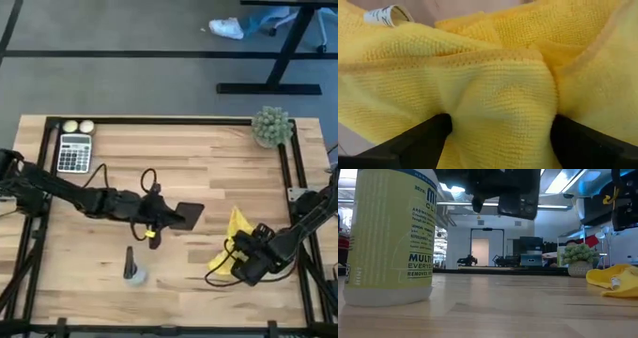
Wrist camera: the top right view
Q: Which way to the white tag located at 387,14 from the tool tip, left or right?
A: The white tag located at 387,14? left.
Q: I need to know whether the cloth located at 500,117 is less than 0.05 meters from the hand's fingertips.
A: yes
